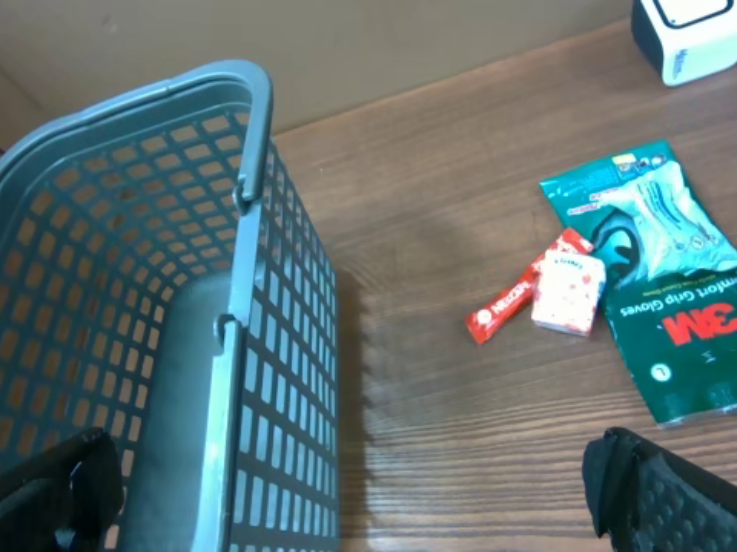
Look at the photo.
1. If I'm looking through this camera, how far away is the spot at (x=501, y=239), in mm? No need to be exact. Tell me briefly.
Estimated at 571 mm.
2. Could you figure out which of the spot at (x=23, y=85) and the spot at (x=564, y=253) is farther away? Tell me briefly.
The spot at (x=23, y=85), it's more distant.
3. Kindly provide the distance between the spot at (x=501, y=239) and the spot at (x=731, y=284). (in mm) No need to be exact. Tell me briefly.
About 219 mm apart.
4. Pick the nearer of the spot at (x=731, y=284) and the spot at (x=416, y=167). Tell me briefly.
That would be the spot at (x=731, y=284).
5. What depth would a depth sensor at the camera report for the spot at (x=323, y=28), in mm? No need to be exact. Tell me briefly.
Its depth is about 669 mm.
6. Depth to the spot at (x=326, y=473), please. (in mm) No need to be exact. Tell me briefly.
Somewhere near 432 mm.
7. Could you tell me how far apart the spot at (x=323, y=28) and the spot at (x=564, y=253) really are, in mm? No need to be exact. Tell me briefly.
Estimated: 438 mm.
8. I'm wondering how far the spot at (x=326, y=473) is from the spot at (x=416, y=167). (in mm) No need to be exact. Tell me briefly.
About 409 mm, straight-line.
